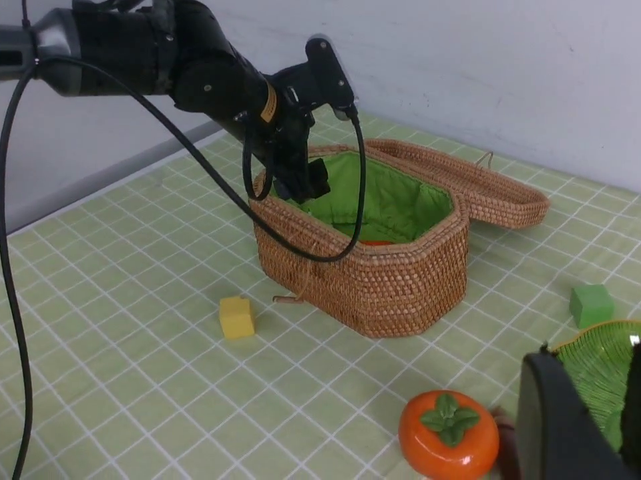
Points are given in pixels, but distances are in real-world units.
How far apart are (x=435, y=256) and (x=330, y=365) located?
169 millimetres

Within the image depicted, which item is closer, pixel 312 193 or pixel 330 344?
pixel 312 193

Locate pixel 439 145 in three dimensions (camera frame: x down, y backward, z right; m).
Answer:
(-0.164, -1.037, 0.205)

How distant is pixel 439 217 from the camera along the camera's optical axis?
707 millimetres

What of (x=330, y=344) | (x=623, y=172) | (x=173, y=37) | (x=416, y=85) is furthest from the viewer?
(x=416, y=85)

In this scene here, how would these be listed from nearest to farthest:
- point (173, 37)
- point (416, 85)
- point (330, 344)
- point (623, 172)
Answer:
point (173, 37) < point (330, 344) < point (623, 172) < point (416, 85)

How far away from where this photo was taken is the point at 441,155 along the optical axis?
2.821 feet

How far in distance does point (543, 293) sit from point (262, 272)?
362 millimetres

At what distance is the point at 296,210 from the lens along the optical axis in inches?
27.31

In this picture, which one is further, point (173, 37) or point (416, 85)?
point (416, 85)

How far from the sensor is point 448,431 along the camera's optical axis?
50.9 cm

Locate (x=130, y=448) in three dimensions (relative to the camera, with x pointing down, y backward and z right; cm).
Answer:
(20.8, -61.3, -18.8)

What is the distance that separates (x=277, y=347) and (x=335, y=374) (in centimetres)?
8.2

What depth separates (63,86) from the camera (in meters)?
0.421

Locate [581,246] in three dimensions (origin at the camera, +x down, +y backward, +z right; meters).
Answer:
(0.008, -0.781, 0.344)

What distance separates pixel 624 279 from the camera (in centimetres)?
72.1

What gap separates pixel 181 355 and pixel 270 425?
15.7 cm

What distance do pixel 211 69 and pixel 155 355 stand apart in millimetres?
381

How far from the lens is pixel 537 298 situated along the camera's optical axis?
71.1 centimetres

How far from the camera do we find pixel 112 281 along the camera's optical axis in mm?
843

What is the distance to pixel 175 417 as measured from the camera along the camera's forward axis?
638 mm

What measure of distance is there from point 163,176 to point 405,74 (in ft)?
1.494
